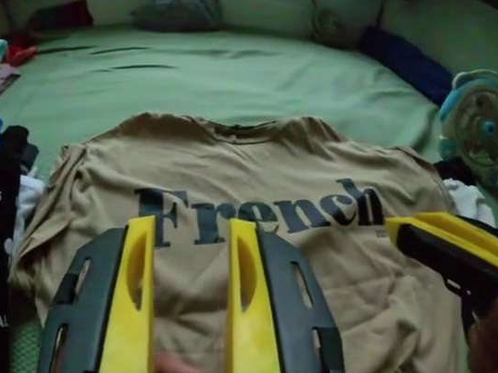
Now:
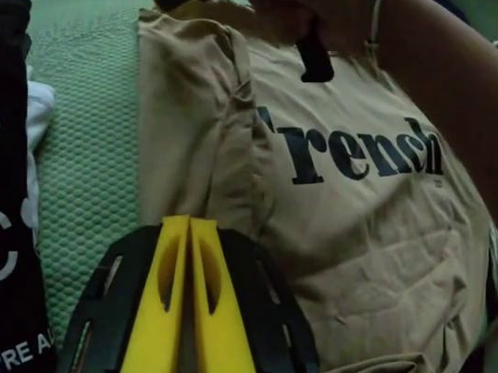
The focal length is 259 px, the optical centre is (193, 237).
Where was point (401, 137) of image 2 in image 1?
[327, 197]
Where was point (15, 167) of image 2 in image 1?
[7, 221]
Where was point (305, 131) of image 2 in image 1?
[217, 205]
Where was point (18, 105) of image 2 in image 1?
[13, 189]
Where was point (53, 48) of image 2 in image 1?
[53, 156]
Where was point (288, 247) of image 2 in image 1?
[179, 288]
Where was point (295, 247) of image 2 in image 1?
[185, 289]
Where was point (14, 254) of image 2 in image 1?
out of view
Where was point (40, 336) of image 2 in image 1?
out of view
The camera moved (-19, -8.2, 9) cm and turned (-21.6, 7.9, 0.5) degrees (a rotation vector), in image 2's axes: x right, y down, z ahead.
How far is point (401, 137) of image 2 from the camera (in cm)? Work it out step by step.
Same point in image 1: (327, 197)
Lens distortion: too large to triangulate
Depth by eye ≈ 39.4 cm
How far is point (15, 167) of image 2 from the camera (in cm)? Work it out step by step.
Same point in image 1: (7, 221)
Lens distortion: too large to triangulate
Depth by eye ≈ 17.9 cm
